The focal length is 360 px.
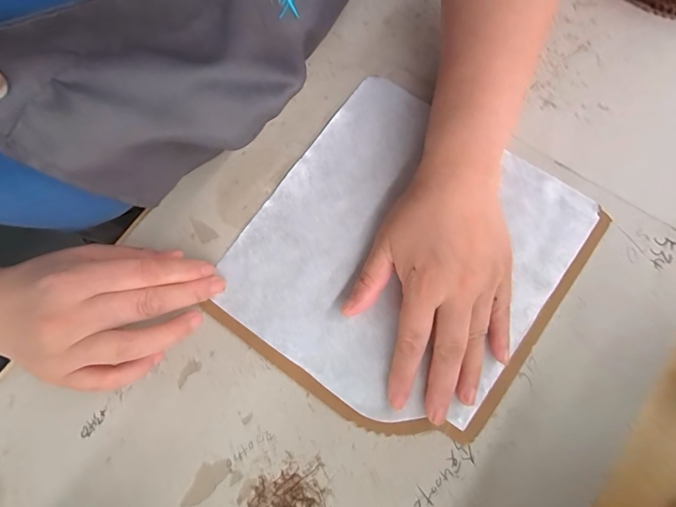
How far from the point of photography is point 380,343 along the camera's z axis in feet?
0.836

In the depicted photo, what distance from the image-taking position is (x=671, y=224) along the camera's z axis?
0.270 meters

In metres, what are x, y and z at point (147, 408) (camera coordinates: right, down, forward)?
(-0.133, 0.109, 0.250)

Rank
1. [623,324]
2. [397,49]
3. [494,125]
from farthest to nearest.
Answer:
1. [397,49]
2. [623,324]
3. [494,125]

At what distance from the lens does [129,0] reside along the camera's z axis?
0.135 metres

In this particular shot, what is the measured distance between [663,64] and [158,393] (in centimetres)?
48.1

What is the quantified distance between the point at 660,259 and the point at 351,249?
9.04 inches

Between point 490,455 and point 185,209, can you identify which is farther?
point 185,209

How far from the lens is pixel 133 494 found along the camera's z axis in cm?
23.6

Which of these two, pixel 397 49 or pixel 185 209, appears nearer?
pixel 185 209

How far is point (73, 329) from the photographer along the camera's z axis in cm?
20.6

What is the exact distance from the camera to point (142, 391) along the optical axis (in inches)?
9.96

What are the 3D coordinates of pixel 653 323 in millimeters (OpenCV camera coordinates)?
(222, 50, 253)

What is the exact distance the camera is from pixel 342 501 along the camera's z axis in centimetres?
23.5

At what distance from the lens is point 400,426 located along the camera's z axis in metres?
0.243

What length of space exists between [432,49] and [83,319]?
329 millimetres

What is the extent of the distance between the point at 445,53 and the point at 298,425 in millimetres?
278

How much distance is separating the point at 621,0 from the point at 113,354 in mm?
484

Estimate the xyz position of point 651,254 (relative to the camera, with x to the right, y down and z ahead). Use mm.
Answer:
(233, 1, 267)

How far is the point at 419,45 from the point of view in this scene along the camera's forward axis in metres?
0.311

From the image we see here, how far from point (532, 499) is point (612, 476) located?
54 millimetres

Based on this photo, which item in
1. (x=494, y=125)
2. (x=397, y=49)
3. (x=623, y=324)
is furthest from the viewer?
(x=397, y=49)

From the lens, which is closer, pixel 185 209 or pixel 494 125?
pixel 494 125
